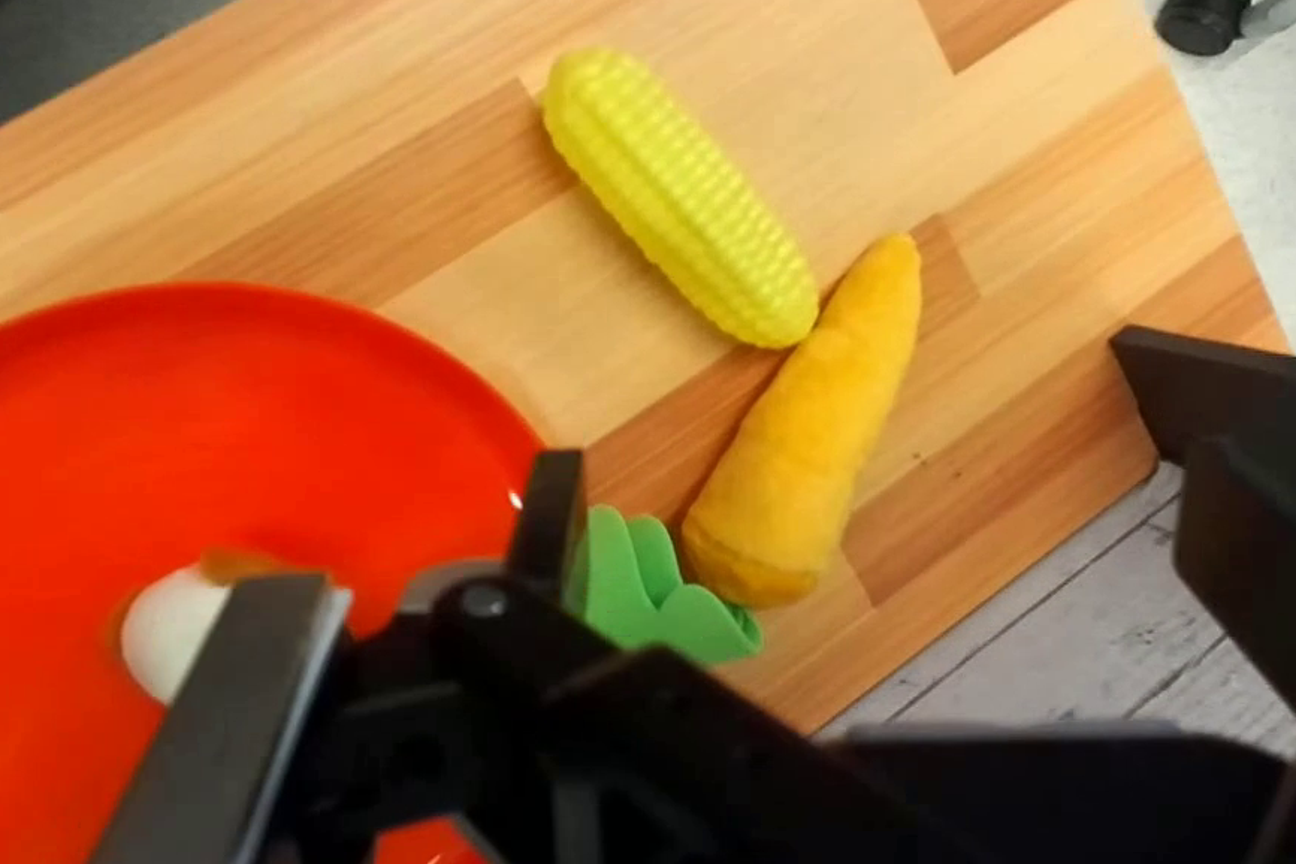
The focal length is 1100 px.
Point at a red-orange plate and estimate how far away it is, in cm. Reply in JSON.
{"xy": [160, 423], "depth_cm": 26.1}
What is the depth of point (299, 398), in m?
0.264
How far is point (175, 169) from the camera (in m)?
0.260
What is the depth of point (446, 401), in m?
0.270
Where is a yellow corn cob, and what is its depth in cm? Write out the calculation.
Position in the image: (685, 207)
Edges: (558, 60), (802, 337)
Size in the image = √((802 - 558)² + (337 - 60)²) = 369 px
Real size ≈ 9.0 cm
Distance = focal length · real size / size in the image = 1100 · 9.0 / 369 = 26.8 cm
